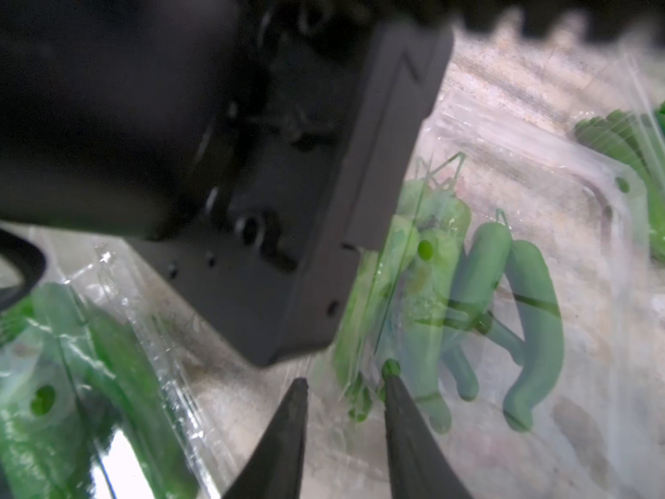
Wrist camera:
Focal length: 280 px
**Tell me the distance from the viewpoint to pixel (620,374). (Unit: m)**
0.177 m

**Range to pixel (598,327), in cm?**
18.5 cm

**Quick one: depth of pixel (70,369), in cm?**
11.3 cm

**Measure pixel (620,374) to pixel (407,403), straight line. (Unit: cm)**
19.8 cm

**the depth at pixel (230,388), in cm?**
15.9 cm

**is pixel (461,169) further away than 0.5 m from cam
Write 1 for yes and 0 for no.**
0

